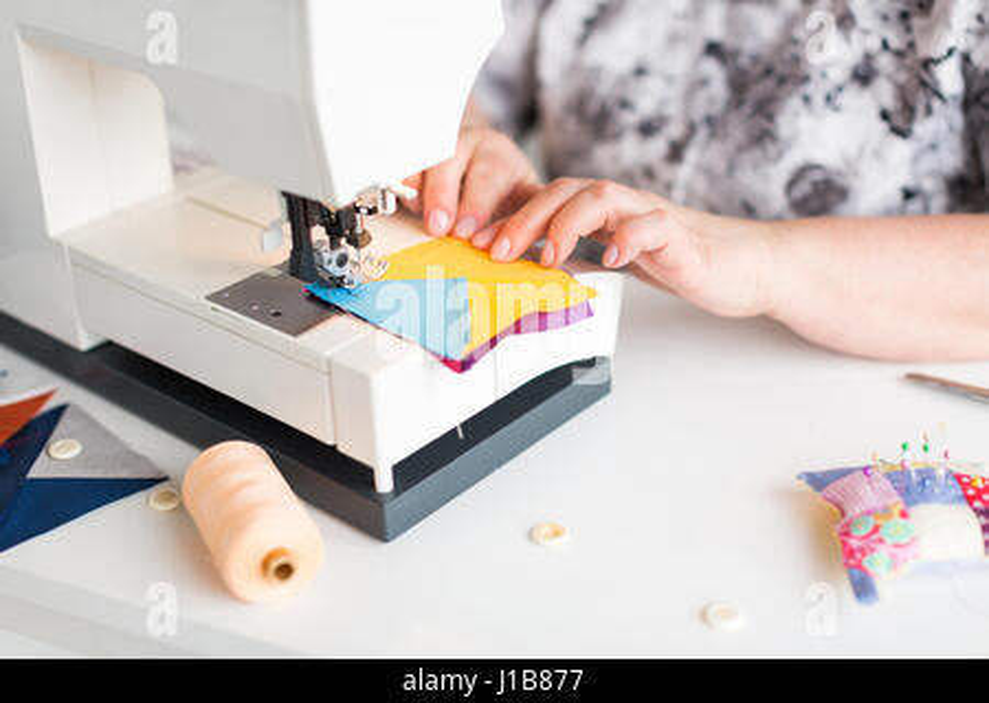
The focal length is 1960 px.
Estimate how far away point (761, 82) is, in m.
1.235
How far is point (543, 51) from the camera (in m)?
1.319
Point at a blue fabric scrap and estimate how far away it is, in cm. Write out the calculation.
Location: (412, 310)
Endpoints: (306, 288), (469, 324)
Apparent size = sqrt((469 - 306)^2 + (324 - 288)^2) = 167 px
Actual size: about 8.3 cm
Distance from the camera = focal length * actual size / apparent size = 1960 * 8.3 / 167 = 97.4 cm
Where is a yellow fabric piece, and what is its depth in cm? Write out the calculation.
Location: (491, 284)
Endpoints: (390, 260), (590, 299)
Apparent size = sqrt((590 - 390)^2 + (299 - 260)^2) = 204 px
Actual size: about 10.4 cm
Distance from the camera = focal length * actual size / apparent size = 1960 * 10.4 / 204 = 99.9 cm
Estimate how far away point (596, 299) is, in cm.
102.7
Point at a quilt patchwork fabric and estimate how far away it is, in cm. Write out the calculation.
Location: (462, 299)
Endpoints: (308, 291), (590, 304)
Apparent size = sqrt((590 - 308)^2 + (304 - 291)^2) = 282 px
Actual size: about 14.2 cm
Distance from the camera = focal length * actual size / apparent size = 1960 * 14.2 / 282 = 98.7 cm
